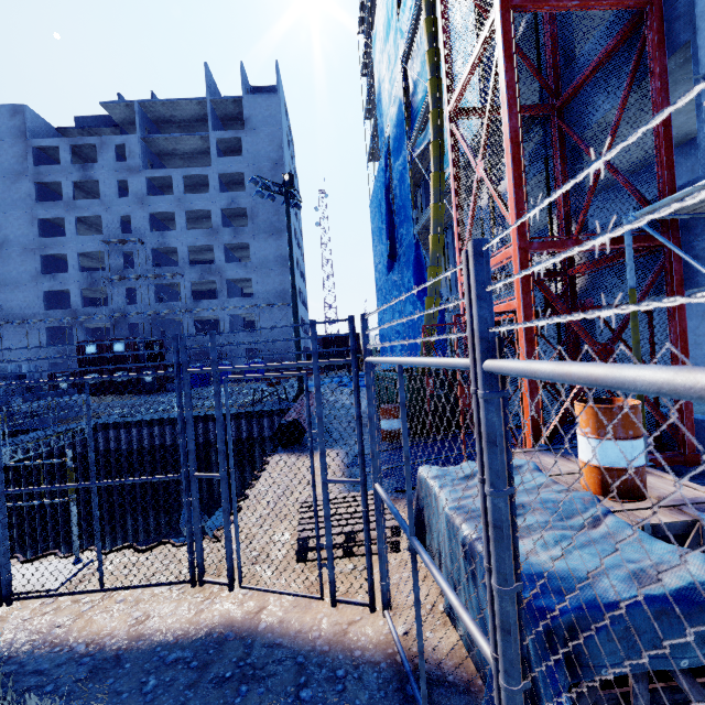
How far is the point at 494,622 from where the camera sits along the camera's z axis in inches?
49.8

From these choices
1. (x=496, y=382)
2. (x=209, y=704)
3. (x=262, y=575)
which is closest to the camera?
(x=496, y=382)

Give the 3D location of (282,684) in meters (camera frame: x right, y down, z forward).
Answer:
(-0.52, 2.45, 2.60)

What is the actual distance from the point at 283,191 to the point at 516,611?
1899 cm

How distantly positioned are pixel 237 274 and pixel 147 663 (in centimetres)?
4046

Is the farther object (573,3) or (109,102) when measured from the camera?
(109,102)

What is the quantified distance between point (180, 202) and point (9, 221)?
18.6 m

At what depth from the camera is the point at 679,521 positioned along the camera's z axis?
2926mm

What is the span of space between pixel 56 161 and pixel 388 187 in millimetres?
45957

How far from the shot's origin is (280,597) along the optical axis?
11.6ft

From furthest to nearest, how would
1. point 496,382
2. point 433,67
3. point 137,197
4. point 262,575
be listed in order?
point 137,197 → point 433,67 → point 262,575 → point 496,382

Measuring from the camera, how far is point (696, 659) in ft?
6.18

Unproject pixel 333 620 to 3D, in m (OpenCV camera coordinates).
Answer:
(-0.17, 2.42, 3.18)

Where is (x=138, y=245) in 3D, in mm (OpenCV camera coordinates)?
(-24009, -12035, 39500)

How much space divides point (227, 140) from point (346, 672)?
49507 millimetres

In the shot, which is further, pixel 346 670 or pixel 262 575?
pixel 262 575

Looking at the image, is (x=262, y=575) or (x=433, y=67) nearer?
(x=262, y=575)

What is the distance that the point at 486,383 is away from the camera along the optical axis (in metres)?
1.15

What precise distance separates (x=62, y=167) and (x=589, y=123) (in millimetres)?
51290

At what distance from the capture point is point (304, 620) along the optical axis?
321cm

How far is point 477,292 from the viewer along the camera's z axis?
45.3 inches

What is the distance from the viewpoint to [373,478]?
10.3ft

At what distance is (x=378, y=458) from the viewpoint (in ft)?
10.4
